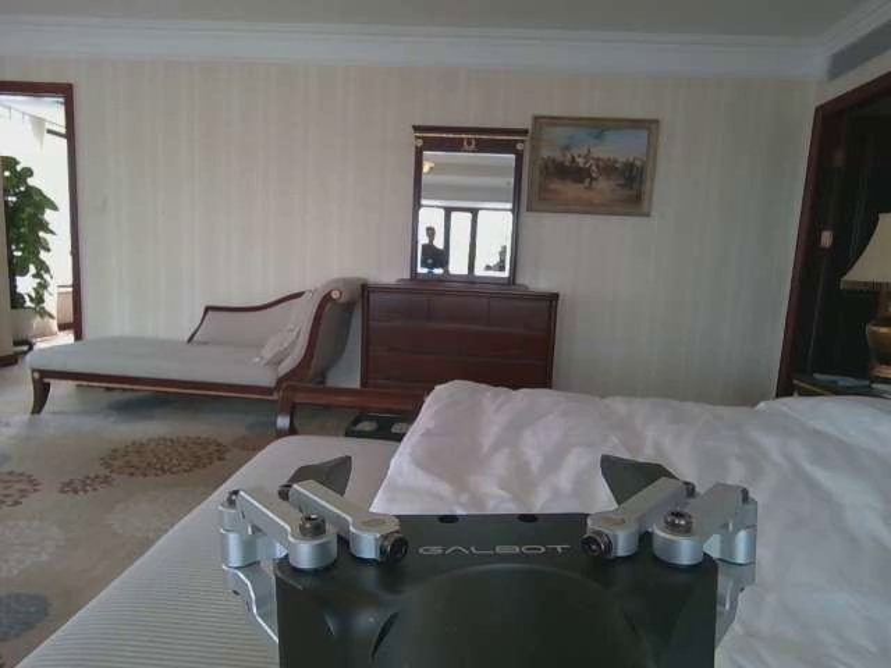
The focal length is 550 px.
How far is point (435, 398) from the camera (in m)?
1.513
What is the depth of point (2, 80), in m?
3.589
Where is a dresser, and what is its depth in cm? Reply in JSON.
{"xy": [432, 333], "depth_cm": 323.2}
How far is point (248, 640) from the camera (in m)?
0.802
